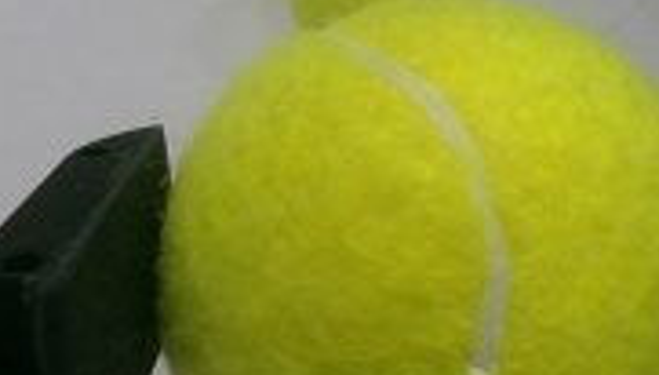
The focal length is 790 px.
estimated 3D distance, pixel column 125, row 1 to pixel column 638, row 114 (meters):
0.24
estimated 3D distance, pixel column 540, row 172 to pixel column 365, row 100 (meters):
0.02
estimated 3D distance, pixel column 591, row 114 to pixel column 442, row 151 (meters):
0.02
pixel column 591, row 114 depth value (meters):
0.08
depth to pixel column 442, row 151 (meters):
0.08
